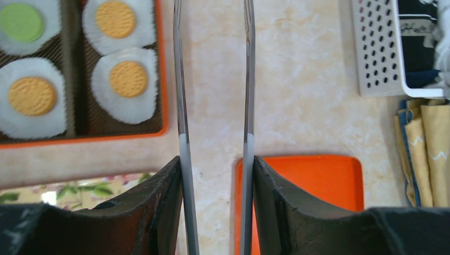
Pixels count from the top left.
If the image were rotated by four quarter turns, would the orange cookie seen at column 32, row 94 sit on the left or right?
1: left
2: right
1
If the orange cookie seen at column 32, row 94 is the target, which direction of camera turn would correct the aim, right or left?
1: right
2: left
2
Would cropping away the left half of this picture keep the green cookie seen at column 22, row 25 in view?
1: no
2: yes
1
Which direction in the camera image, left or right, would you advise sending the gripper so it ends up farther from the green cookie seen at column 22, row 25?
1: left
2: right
2
